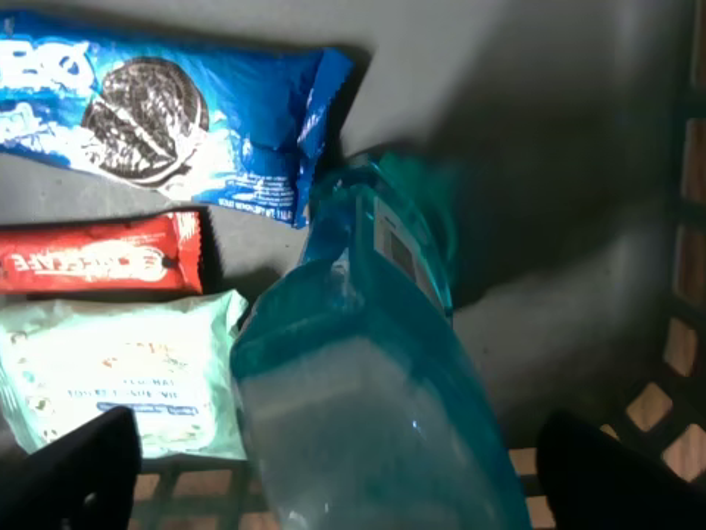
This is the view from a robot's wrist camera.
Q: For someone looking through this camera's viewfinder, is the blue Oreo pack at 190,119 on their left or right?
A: left
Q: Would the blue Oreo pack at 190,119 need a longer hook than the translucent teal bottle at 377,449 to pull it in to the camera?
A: yes
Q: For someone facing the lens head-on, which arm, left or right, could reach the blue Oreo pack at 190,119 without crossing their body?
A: right
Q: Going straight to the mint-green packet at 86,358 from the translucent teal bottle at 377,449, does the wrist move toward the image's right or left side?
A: left
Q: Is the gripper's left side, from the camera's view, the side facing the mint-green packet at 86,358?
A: yes
